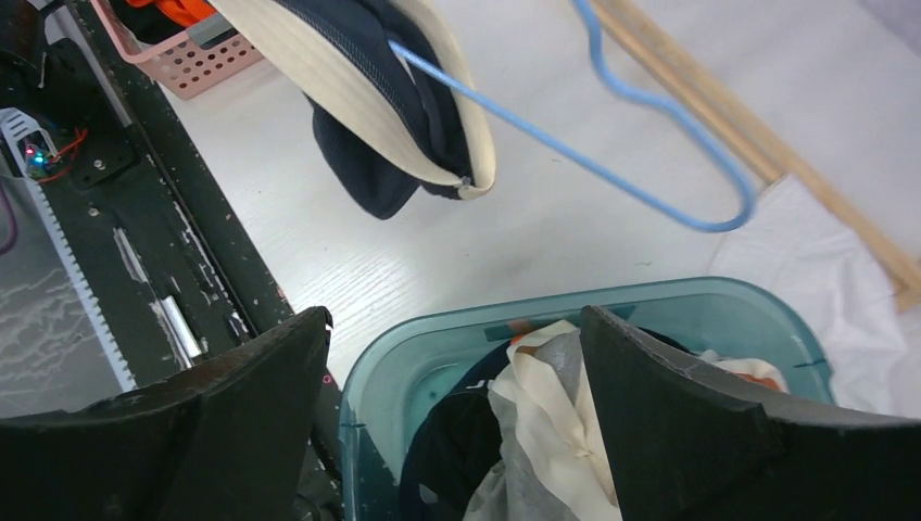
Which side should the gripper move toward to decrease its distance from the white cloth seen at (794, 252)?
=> right
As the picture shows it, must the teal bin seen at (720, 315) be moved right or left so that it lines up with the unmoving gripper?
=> left
